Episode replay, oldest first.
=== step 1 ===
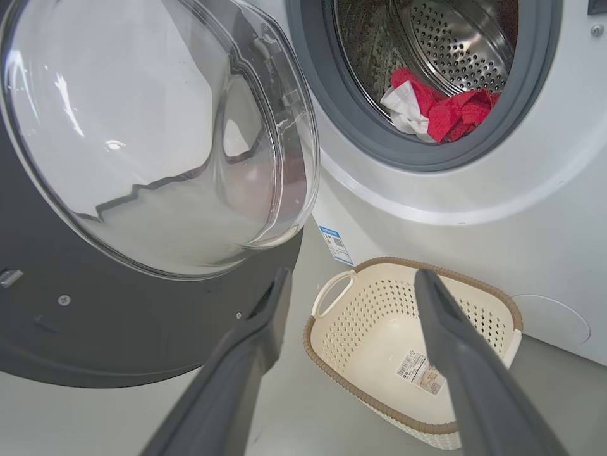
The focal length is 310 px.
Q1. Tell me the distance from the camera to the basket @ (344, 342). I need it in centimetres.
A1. Approximately 55.5 cm

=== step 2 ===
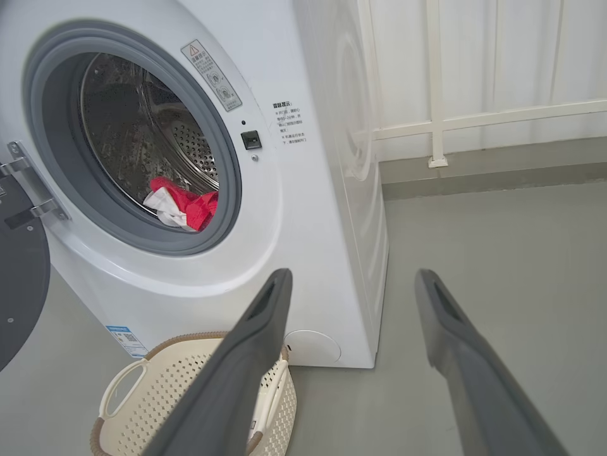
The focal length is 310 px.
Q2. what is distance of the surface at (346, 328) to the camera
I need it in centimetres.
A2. Approximately 51.1 cm

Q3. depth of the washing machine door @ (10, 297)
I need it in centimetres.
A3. Approximately 51.7 cm

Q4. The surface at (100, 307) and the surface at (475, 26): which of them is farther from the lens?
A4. The surface at (475, 26)

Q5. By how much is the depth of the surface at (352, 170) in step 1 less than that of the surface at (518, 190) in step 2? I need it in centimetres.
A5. 48.1 cm

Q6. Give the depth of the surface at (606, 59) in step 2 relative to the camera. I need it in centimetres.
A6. Approximately 92.1 cm

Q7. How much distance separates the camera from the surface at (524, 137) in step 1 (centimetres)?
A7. Approximately 29.7 cm

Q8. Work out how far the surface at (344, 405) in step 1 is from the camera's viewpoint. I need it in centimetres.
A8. Approximately 50.6 cm

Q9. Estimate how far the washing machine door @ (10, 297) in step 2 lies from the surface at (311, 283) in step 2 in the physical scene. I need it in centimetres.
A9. Approximately 47.2 cm

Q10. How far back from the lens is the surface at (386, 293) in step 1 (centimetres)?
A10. Approximately 57.9 cm

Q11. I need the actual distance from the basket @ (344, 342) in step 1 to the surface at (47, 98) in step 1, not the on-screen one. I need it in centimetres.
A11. Approximately 50.6 cm

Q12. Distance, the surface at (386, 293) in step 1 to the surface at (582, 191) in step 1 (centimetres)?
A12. Approximately 37.1 cm

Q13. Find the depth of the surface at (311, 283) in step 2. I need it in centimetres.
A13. Approximately 47.7 cm

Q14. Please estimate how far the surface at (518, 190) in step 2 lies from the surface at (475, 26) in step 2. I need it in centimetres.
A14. Approximately 57.8 cm

